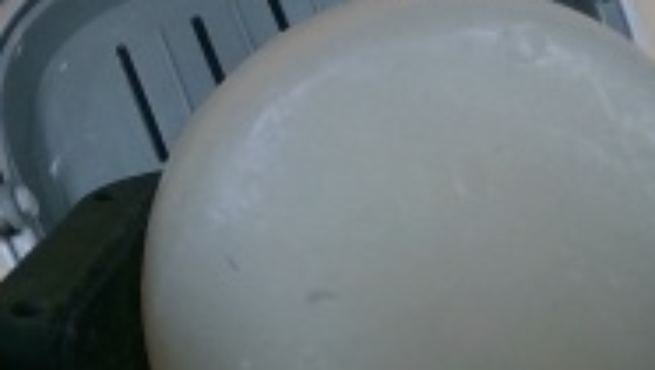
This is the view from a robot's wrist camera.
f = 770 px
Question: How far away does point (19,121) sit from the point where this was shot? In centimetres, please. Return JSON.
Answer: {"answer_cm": 14.8}

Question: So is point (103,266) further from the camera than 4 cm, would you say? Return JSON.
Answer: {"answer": true}

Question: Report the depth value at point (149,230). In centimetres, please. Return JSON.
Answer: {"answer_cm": 7.2}

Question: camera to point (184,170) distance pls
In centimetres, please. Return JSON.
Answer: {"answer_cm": 6.9}

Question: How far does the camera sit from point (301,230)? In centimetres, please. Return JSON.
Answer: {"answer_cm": 6.5}

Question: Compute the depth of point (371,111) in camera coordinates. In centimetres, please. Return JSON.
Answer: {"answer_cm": 6.4}

